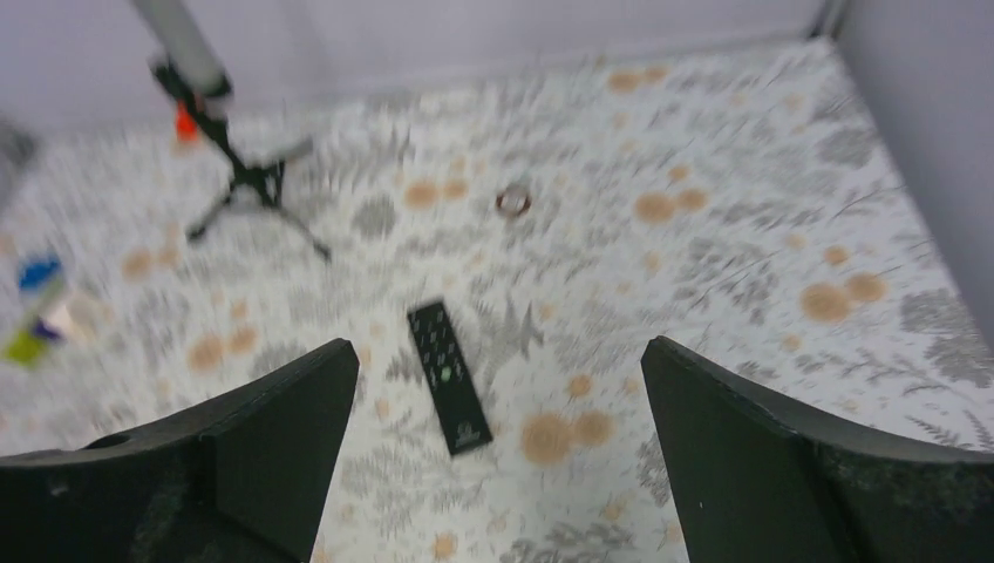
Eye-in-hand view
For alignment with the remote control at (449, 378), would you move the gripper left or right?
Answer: left
